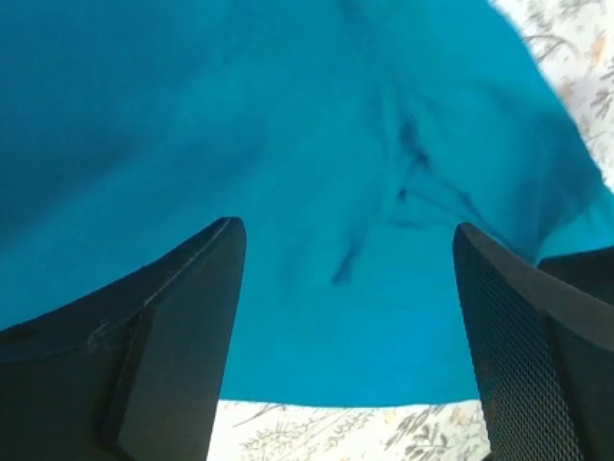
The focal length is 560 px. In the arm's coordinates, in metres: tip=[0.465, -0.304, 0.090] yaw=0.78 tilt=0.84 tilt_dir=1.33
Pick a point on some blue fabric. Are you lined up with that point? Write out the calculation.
Blue fabric: pixel (185, 20)
Where the gripper would land if it went straight down: (211, 151)
Error right in the image ~ -0.004 m
Error up in the image ~ 0.045 m
Image right, in the arm's axes = (cos(yaw), sin(yaw)) = (cos(0.78), sin(0.78)) = (0.711, 0.703)
Image up, in the arm's axes = (-sin(yaw), cos(yaw)) = (-0.703, 0.711)
Move = error right * image right + error up * image up = -0.004 * (0.711, 0.703) + 0.045 * (-0.703, 0.711) = (-0.034, 0.029) m
Target = tip + move = (0.465, -0.304) + (-0.034, 0.029) = (0.431, -0.275) m
Length of the move = sqrt((-0.034)**2 + 0.029**2) = 0.045 m
Lined up (within 0.02 m)? 0.045 >= 0.02, so no
